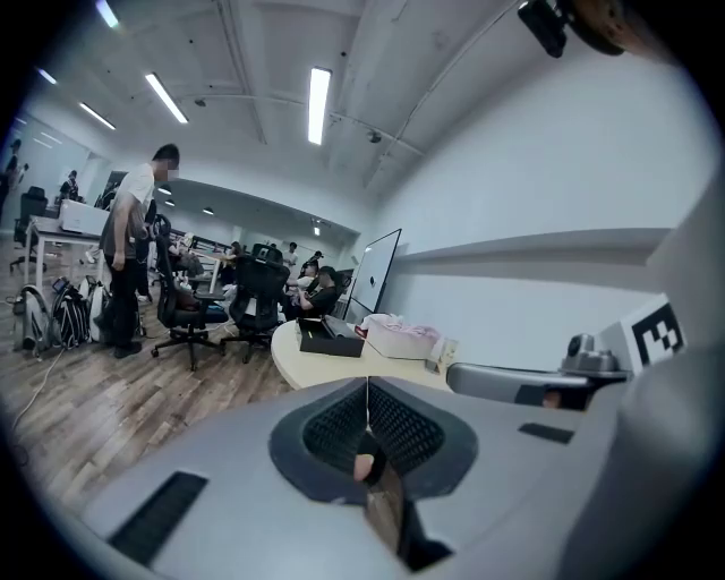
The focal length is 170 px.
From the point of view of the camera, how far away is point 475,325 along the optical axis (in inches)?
34.20

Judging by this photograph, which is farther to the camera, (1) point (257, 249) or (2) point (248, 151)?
(2) point (248, 151)

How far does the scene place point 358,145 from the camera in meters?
2.319

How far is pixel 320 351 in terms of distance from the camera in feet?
2.012

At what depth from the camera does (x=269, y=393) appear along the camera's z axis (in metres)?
1.144

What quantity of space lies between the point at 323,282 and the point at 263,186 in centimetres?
267.5

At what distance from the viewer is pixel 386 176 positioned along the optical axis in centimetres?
270.8

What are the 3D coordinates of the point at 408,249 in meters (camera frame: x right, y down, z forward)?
(0.437, -0.392, 1.617)

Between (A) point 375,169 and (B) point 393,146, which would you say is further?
(A) point 375,169

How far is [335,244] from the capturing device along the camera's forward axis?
5.391m

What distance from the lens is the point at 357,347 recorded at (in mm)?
668

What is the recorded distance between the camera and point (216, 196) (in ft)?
12.707

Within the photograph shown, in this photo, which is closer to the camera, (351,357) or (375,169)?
(351,357)

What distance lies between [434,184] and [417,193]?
32.9cm

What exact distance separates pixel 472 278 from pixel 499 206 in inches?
17.60

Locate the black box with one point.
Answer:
(330, 339)

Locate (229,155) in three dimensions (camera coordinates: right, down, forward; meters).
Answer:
(-2.928, -2.933, 2.571)

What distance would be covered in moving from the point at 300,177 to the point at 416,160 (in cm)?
232.7
